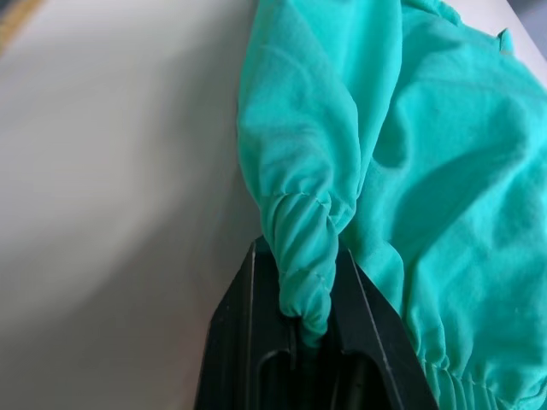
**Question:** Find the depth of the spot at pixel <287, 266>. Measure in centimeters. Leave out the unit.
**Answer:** 6.6

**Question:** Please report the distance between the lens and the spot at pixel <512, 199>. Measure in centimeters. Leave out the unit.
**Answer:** 12.0

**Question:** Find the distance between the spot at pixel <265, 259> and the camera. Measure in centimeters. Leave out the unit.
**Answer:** 6.9

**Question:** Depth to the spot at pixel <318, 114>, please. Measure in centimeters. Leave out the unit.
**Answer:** 9.1

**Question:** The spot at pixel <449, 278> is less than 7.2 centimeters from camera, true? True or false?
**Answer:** False.

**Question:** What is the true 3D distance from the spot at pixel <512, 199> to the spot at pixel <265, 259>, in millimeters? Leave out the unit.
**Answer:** 102

